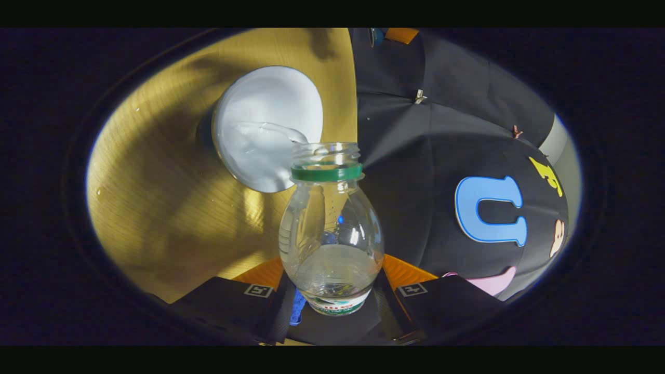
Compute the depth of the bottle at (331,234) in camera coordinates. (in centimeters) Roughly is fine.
9
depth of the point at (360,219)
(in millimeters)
91
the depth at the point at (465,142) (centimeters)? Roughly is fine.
54
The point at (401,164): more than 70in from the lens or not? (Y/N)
N
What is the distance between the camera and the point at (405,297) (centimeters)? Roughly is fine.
7
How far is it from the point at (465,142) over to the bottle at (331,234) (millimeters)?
835
